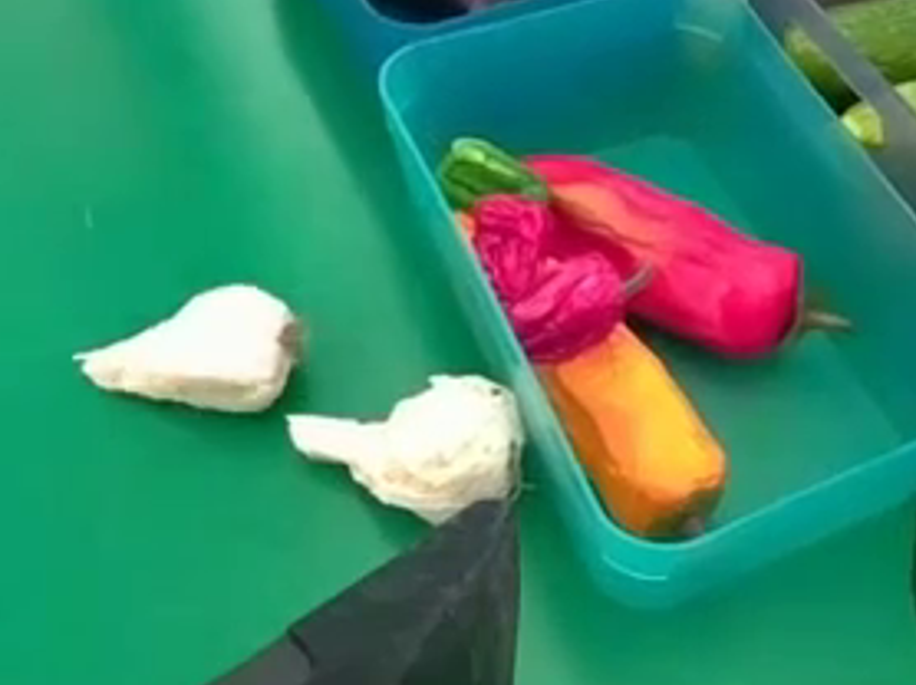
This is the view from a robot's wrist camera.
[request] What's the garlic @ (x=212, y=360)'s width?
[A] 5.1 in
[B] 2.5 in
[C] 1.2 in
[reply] [C]
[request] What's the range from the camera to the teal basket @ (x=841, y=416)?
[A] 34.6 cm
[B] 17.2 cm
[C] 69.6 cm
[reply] [A]
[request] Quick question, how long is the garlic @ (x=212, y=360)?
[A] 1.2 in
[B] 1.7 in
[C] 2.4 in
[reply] [C]
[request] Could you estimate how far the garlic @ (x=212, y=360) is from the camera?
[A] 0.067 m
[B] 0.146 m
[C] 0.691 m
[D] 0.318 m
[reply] [D]
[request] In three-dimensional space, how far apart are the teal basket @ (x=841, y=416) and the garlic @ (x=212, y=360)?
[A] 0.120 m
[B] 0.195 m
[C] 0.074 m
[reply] [B]
